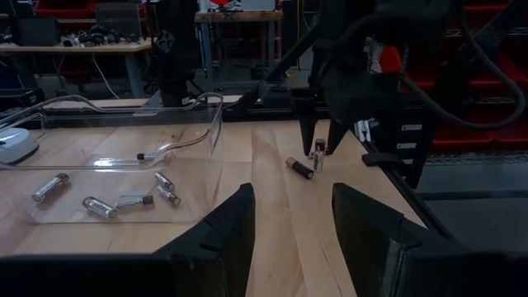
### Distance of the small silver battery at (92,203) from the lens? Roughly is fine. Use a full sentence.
The depth of the small silver battery at (92,203) is 13in.

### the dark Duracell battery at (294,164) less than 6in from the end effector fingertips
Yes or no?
No.

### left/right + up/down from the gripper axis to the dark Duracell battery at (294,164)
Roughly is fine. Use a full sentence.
Aligning the claw with the dark Duracell battery at (294,164) in the gripper's frame takes 1in to the right and 4in down.

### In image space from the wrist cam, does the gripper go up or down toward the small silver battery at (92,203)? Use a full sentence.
To aim directly at the small silver battery at (92,203), the end effector must shift, in its own camera frame, down.

